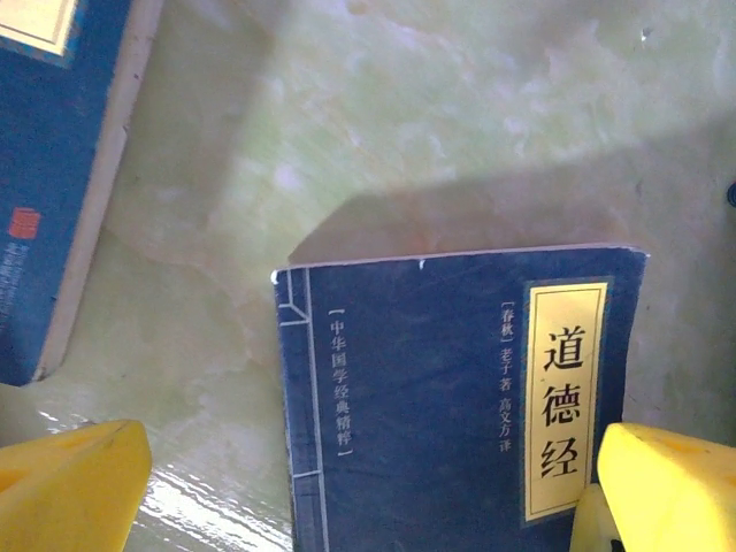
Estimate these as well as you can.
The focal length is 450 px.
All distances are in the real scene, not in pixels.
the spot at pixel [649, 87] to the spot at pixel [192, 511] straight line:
23.2 cm
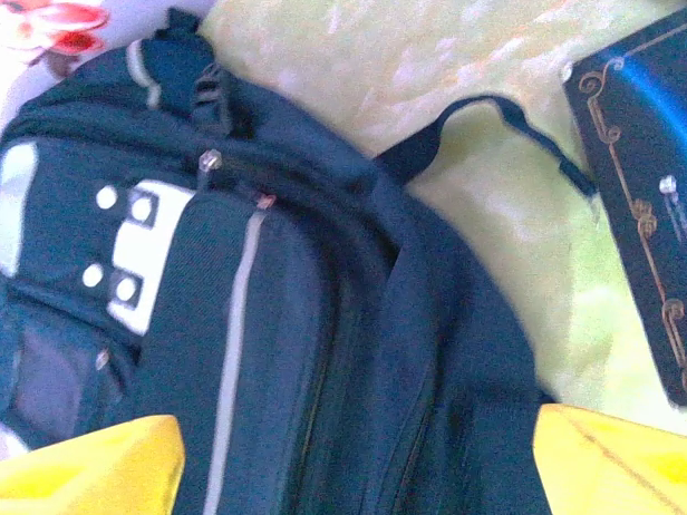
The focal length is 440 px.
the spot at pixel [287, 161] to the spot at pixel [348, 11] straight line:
12.2 cm
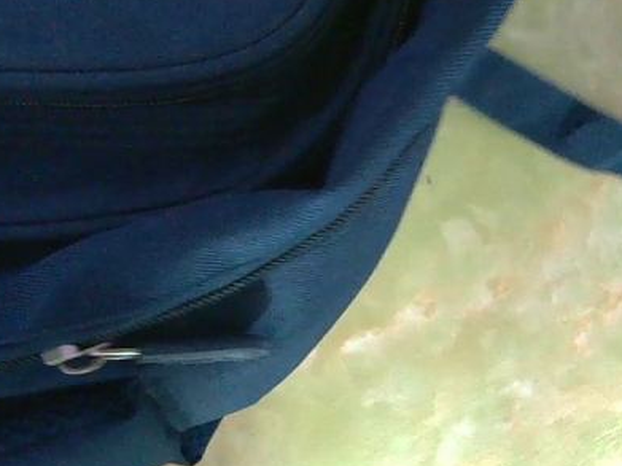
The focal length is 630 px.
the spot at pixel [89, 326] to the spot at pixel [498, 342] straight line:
16.0 cm
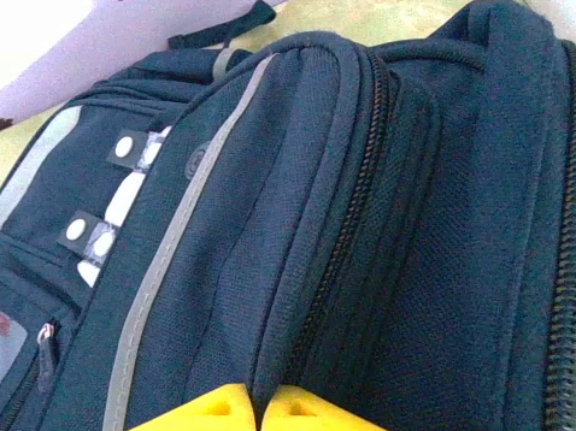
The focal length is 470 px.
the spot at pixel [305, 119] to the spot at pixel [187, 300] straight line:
5.4 cm
